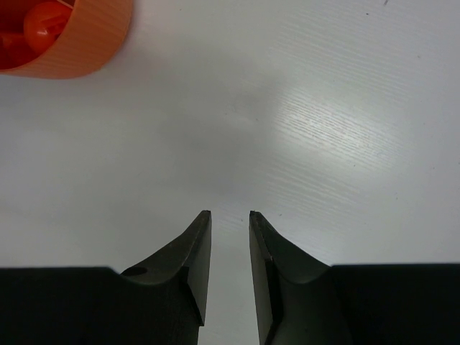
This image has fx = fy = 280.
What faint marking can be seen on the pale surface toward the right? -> Faint thin parallel lines
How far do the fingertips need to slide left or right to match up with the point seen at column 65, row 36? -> 11.2 centimetres left.
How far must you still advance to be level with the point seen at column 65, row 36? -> 11.6 centimetres.
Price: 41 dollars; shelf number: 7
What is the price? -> The price is 41 dollars.
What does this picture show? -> Two dark gripper fingers point over a mostly bare pale surface, with part of an orange container holding something red in the top left corner.
